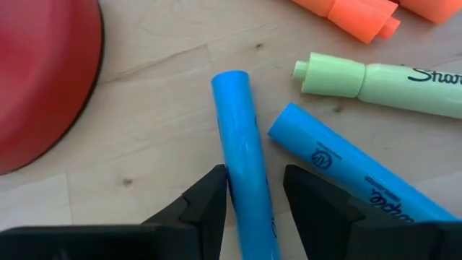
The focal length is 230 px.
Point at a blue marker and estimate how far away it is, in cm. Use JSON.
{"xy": [242, 144], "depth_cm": 10.1}
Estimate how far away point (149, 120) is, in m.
0.129
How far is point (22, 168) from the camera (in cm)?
13.5
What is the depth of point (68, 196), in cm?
12.9
